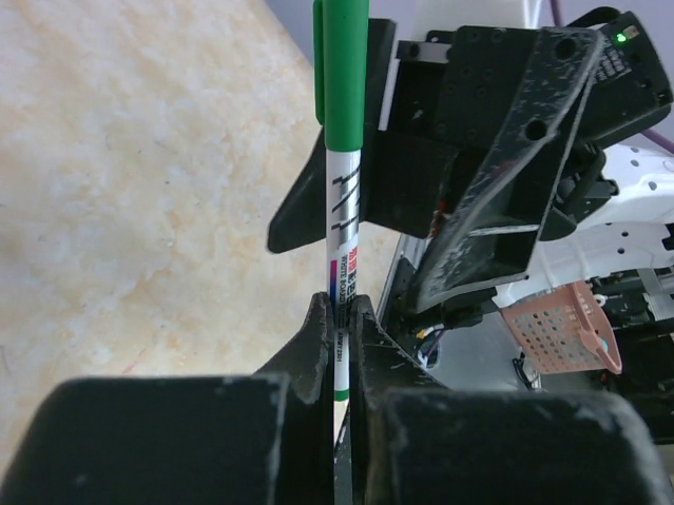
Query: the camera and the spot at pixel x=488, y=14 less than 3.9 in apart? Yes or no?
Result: No
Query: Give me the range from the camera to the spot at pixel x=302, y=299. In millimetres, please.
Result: 475
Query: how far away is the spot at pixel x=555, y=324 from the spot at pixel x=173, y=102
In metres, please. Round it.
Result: 0.87
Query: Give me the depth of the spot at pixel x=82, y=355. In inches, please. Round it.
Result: 11
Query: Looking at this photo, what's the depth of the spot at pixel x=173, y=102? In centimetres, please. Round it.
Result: 43
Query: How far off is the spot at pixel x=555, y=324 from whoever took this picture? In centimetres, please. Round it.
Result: 91
